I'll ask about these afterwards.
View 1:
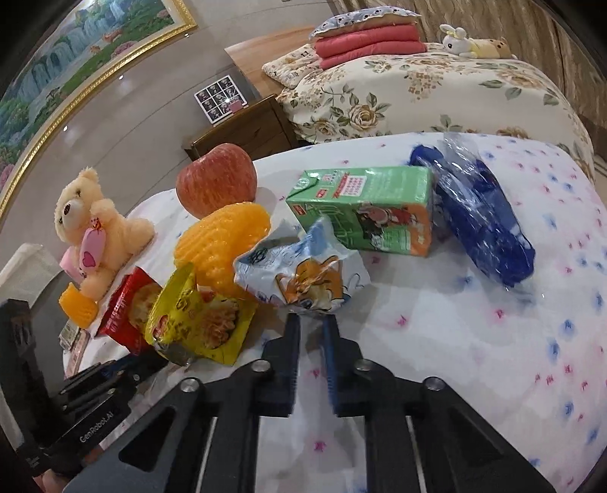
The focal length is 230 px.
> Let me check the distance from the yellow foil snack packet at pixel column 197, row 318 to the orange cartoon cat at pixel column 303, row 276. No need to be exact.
Just about 0.07 m.
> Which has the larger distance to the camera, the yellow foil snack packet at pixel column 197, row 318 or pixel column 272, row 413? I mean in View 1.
My answer is the yellow foil snack packet at pixel column 197, row 318.
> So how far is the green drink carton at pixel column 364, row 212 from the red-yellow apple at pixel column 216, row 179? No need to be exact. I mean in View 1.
Approximately 0.15 m.
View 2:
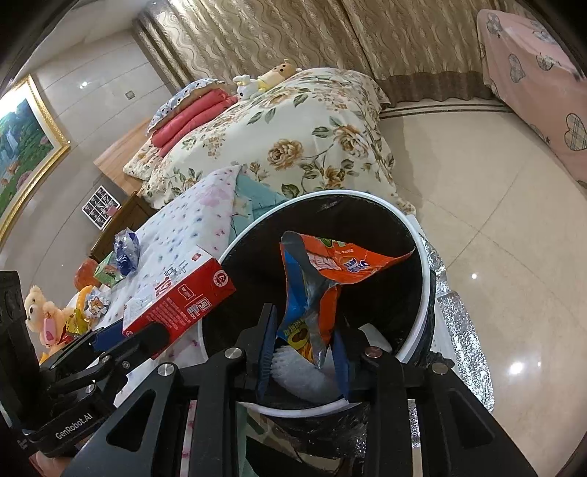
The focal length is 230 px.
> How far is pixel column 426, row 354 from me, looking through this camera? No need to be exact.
I'd say 0.14 m.
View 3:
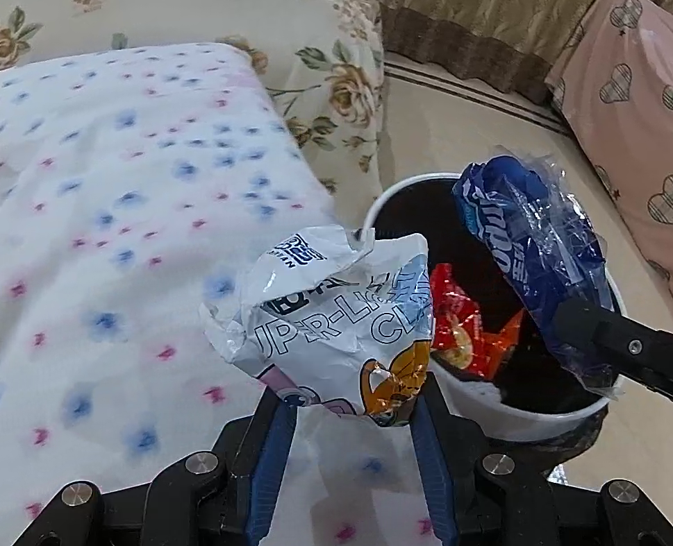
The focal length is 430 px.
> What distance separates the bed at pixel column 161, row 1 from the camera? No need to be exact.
0.68 m from the camera.
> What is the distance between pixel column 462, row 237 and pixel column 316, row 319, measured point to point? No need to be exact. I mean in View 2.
Around 0.71 m, point to point.
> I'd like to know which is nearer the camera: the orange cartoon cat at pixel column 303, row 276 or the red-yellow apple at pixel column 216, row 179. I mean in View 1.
The orange cartoon cat.
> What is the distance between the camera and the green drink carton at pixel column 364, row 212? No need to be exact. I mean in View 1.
Maybe 0.12 m.
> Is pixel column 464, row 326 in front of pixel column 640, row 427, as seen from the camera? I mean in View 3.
yes
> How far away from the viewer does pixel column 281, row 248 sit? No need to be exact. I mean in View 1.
Around 0.13 m.
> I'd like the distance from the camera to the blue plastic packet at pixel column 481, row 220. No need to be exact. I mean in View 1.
It's 0.09 m away.
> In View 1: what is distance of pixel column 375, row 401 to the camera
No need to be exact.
Pixel column 375, row 401 sits about 0.06 m away.
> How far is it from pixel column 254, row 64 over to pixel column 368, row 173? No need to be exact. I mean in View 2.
I get 1.62 m.
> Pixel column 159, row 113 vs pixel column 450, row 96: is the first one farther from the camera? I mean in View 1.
yes
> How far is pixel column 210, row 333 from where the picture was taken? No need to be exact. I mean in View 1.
It's roughly 0.13 m from the lens.
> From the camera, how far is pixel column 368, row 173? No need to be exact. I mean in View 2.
Close to 0.71 m.
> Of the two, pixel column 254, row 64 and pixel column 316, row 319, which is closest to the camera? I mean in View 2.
That's pixel column 316, row 319.
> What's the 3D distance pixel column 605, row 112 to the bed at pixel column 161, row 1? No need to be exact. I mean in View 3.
1.64 m
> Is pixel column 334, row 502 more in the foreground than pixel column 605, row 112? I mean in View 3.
yes
